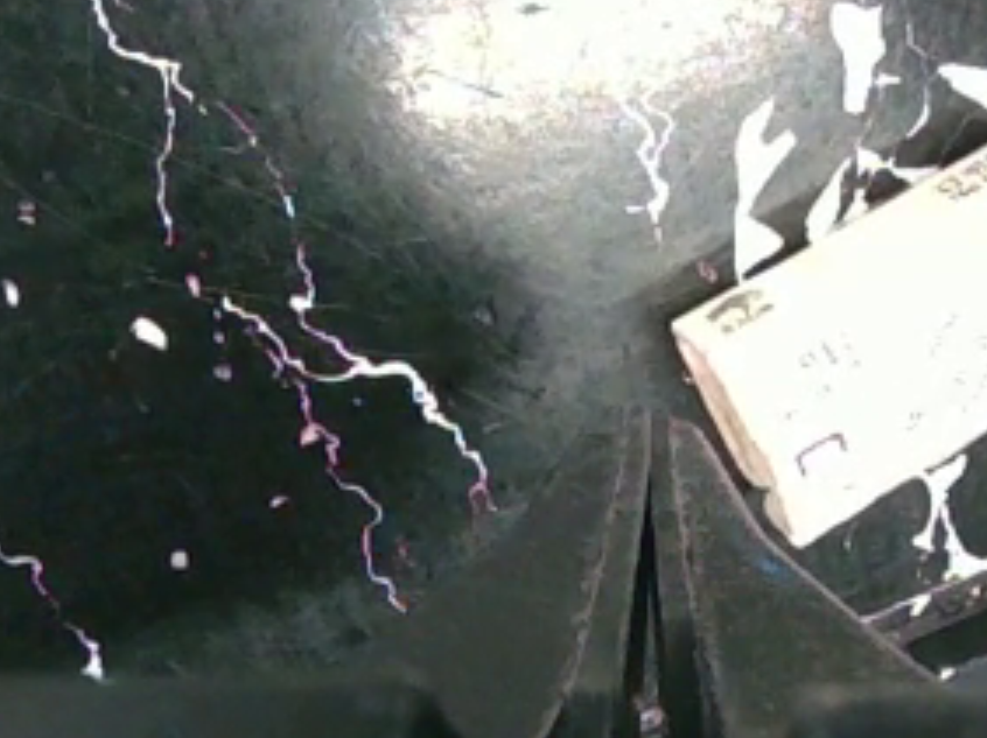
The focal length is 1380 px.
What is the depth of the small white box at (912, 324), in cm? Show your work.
True size ≈ 3.2 cm
Endpoints: (855, 223), (976, 436)
Apparent size = √((976 - 855)² + (436 - 223)²) = 245 px
Depth = focal length · true size / apparent size = 1380 · 3.2 / 245 = 18.0 cm
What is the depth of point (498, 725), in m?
0.07
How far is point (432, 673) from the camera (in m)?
0.08
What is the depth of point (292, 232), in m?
0.16
